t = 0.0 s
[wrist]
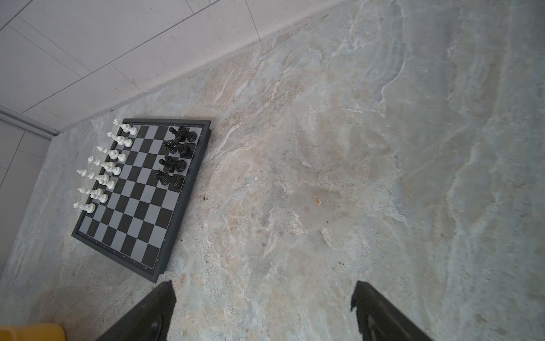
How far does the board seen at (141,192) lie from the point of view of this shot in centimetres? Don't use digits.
Thirty-five centimetres.

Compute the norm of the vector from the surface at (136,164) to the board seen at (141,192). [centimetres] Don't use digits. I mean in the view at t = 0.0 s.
Six centimetres.

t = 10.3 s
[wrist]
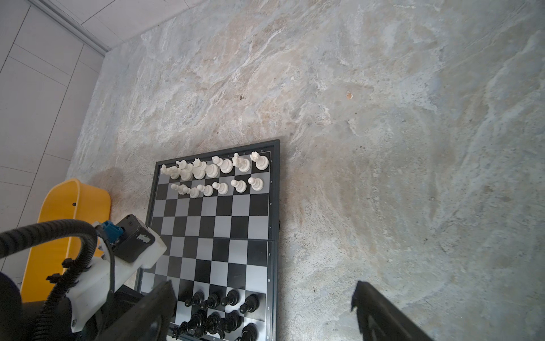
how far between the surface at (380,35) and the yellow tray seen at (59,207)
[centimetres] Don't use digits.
Seventy centimetres.

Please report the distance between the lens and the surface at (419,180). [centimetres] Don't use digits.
Twenty centimetres.

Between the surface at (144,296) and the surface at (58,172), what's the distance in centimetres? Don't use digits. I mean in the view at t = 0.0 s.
Forty-eight centimetres.

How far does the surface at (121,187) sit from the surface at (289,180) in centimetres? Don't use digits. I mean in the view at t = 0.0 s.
Thirty-three centimetres.

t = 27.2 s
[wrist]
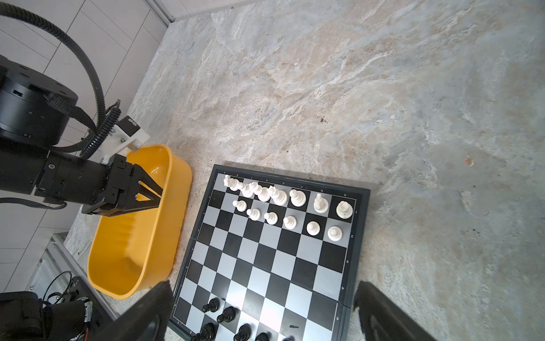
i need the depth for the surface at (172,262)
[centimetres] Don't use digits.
Thirty-four centimetres.

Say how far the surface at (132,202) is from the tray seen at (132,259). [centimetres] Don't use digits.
Eighteen centimetres.

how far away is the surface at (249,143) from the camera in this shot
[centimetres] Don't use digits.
Thirty-five centimetres.

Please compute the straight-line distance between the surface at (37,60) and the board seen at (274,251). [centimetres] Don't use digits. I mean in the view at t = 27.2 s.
Seventy-one centimetres.

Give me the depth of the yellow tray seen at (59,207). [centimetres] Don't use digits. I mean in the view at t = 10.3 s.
Forty-five centimetres.

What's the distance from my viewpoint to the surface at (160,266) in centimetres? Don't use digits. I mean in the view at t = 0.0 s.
Twenty-eight centimetres.

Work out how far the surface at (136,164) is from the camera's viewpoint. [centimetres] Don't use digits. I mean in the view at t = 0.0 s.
Thirty-eight centimetres.

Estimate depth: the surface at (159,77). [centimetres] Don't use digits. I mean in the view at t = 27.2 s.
Fifty-seven centimetres.

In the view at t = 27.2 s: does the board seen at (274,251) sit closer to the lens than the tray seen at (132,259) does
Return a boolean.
True

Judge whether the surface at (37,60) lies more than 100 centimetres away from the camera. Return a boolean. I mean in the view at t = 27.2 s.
False

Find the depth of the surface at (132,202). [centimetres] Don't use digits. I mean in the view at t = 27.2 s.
Twenty-eight centimetres.

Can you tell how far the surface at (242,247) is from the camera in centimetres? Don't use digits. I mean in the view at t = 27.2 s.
Twenty-eight centimetres.

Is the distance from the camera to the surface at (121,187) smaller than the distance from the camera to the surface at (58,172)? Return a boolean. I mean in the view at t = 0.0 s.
True

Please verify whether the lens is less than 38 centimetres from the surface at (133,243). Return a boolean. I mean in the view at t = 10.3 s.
True

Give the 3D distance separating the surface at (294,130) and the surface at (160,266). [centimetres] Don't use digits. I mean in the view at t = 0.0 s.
Twenty-seven centimetres.

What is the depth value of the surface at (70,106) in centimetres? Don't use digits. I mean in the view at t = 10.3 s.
Sixty-three centimetres.

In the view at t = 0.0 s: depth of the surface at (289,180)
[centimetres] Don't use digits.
Twenty-seven centimetres.

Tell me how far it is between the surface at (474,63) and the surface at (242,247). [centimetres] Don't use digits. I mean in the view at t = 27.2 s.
Thirty-seven centimetres.

